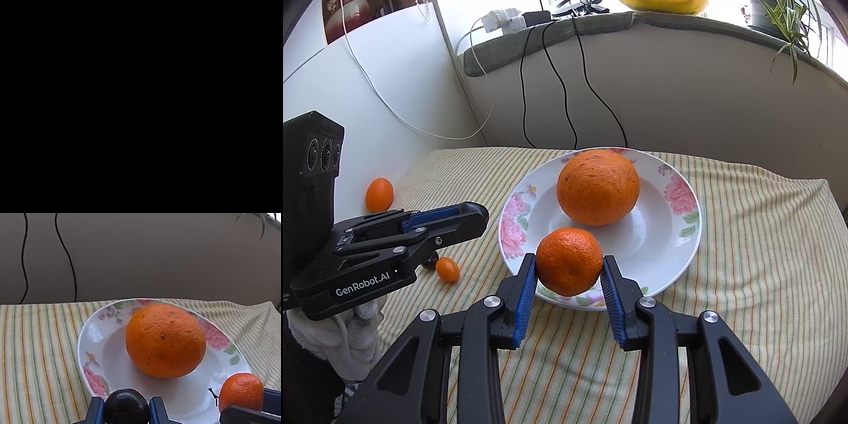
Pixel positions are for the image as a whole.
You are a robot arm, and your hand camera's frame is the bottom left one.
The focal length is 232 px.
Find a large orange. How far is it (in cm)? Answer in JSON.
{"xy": [165, 340], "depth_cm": 18.1}
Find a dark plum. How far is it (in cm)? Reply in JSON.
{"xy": [126, 411], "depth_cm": 10.8}
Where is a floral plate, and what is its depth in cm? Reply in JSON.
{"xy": [94, 335], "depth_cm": 20.7}
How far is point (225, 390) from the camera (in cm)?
14.3
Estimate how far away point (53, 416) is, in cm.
17.0
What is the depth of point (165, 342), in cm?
18.0
